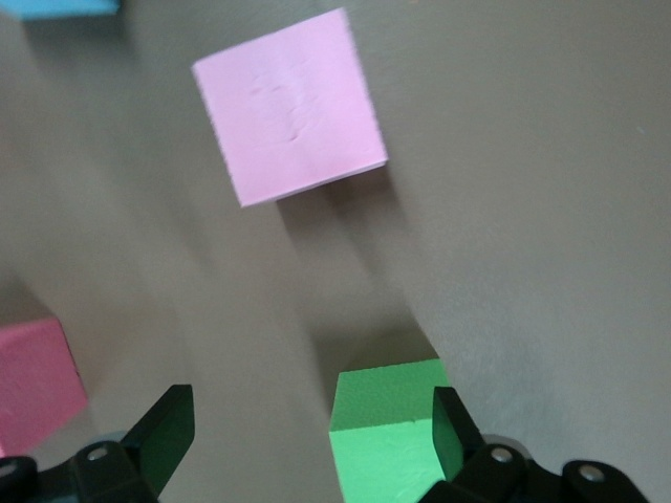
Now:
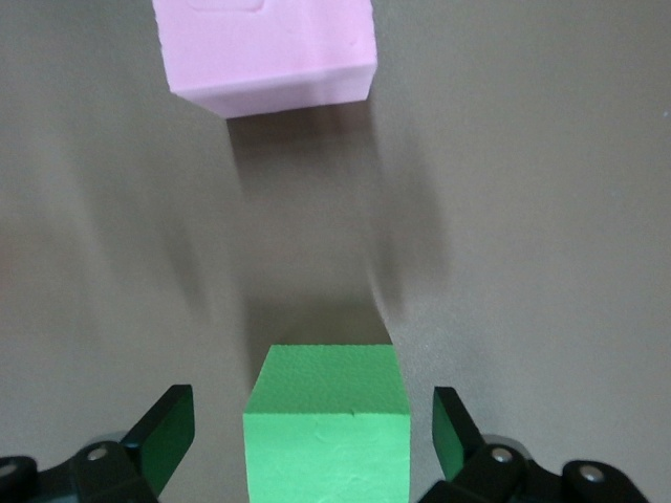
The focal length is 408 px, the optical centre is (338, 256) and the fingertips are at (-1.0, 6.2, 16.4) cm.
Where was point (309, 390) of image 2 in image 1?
[377, 406]
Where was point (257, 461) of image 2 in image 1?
[346, 468]
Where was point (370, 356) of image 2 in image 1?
[422, 371]
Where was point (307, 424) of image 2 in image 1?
[379, 434]
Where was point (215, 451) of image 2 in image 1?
[308, 464]
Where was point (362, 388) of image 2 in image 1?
[418, 399]
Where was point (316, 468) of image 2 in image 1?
[392, 468]
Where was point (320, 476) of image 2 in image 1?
[396, 474]
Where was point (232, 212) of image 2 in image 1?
[291, 271]
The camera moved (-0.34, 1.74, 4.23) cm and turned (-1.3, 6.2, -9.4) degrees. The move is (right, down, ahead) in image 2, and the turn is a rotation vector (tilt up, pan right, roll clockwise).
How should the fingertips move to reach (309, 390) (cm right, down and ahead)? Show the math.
In image 1: (377, 406)
Lens distortion: small
Corrected for the turn = (377, 406) rotated by (1.3, -6.2, 9.4) degrees = (309, 396)
Parallax in y = 396 - 390 = 6 px, too small to triangulate
Estimated depth ~ 15.9 cm
Right of the camera = (x - centre x) * depth / focal length = (309 - 338) * 15.9 / 408 = -1.1 cm
Down from the camera = (y - centre y) * depth / focal length = (390 - 256) * 15.9 / 408 = 5.2 cm
Offset = (right, down, depth) - fingertips = (-1.1, 5.2, 15.9) - (-1.0, 6.2, 16.4) = (-0.1, -1.0, -0.5) cm
Would the fingertips close on that exact spot? maybe
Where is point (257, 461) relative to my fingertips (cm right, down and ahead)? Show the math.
In image 1: (346, 468)
Lens distortion: small, but the point shifts too little to triangulate reliably
Estimated depth ~ 14.6 cm
Right of the camera = (x - centre x) * depth / focal length = (257 - 338) * 14.6 / 408 = -2.9 cm
Down from the camera = (y - centre y) * depth / focal length = (461 - 256) * 14.6 / 408 = 7.3 cm
Offset = (right, down, depth) - fingertips = (-2.9, 7.3, 14.6) - (-1.0, 6.2, 16.4) = (-1.9, 1.1, -1.8) cm
Would the fingertips close on that exact spot? maybe
